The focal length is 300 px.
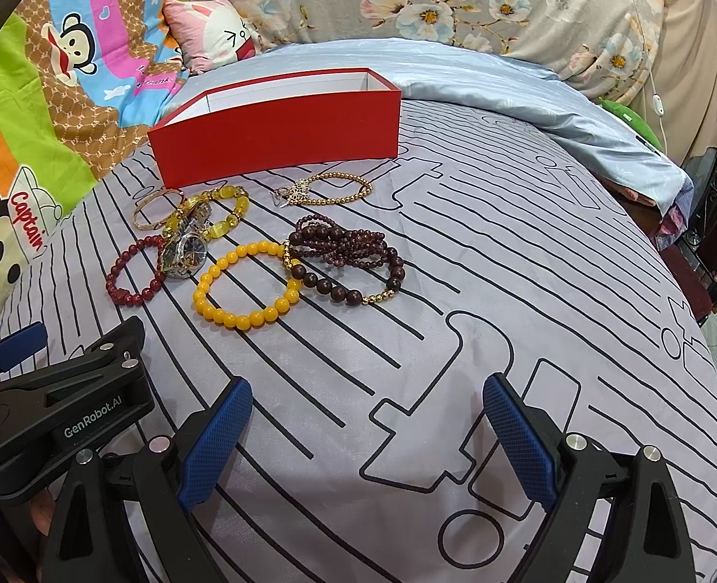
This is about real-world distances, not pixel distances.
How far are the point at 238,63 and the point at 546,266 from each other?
109.4cm

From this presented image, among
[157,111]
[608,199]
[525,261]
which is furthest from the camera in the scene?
[157,111]

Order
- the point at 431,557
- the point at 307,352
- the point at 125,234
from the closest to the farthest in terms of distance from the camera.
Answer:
the point at 431,557 → the point at 307,352 → the point at 125,234

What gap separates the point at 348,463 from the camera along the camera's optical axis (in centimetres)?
10.3

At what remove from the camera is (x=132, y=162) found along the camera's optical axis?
32.2cm

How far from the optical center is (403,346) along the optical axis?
139 mm

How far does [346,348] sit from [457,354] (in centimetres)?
5.2

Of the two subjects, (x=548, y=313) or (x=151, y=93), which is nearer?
(x=548, y=313)

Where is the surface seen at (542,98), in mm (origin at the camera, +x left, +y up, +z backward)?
(-403, 433, -487)

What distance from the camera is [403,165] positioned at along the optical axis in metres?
0.255

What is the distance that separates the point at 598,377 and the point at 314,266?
0.172 meters

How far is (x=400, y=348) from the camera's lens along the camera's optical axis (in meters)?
0.138

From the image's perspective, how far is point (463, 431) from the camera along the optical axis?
0.110 m

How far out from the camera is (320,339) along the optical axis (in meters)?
0.143

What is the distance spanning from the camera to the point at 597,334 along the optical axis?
136mm

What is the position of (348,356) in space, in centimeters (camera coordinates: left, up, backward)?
(0.5, -2.9, -13.6)

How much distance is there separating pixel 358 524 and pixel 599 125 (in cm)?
69.1

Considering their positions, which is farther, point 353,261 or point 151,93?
point 151,93

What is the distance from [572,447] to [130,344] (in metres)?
0.174

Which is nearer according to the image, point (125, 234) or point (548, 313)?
point (548, 313)

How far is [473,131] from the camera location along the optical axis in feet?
1.069

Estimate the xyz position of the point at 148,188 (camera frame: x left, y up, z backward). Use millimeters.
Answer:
(227, 112, -260)

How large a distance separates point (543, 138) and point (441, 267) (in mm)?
370
